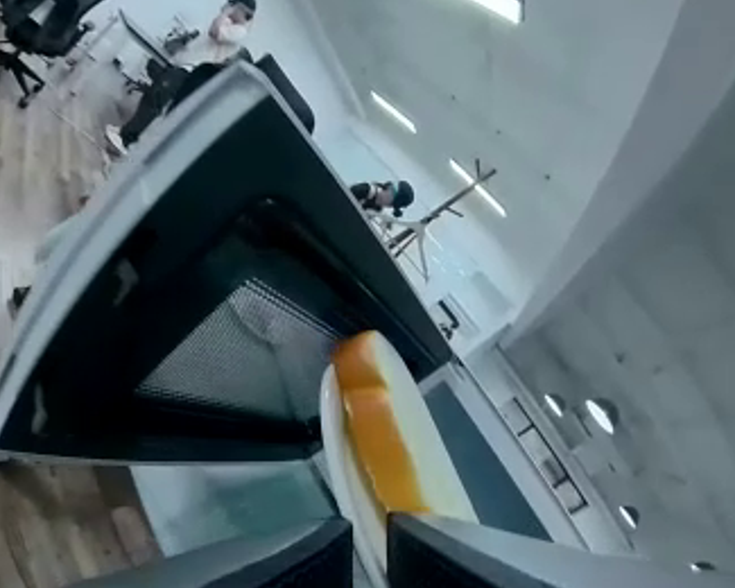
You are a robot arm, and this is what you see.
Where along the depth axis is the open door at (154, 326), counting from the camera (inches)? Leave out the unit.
6.1

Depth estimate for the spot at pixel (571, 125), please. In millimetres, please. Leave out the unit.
2953

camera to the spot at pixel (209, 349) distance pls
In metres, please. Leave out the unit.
0.193

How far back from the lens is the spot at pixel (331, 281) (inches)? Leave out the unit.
7.9

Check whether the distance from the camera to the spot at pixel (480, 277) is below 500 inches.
yep

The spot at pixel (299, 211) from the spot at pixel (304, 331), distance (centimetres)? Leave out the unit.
10.1

